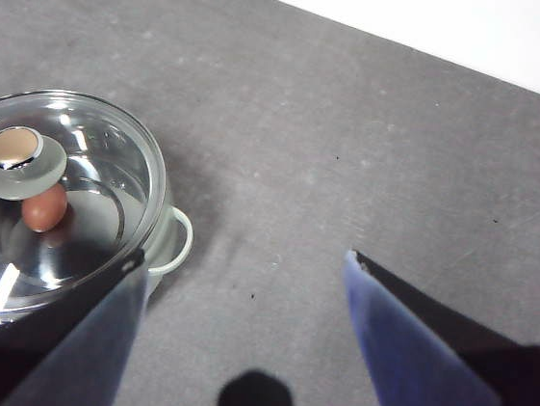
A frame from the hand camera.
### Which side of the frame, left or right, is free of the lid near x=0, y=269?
right

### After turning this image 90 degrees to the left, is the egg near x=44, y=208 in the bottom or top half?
bottom

